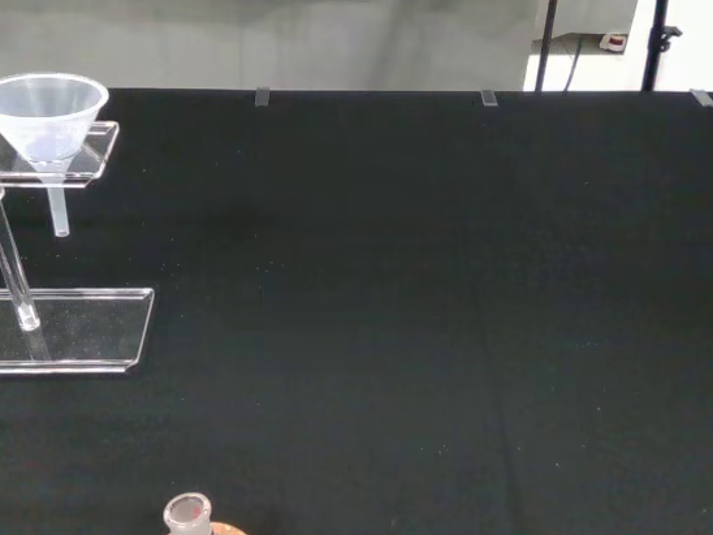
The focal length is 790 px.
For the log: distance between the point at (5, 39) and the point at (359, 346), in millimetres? roughly 979 millimetres
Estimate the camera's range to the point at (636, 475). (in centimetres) 59.9 centimetres, roughly.
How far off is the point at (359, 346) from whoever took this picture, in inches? The point at (359, 346) sits about 27.4 inches away.
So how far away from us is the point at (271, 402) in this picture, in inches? 25.3 inches or so.
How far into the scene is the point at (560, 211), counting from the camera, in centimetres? Close to 86.4 centimetres.
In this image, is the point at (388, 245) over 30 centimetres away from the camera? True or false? true
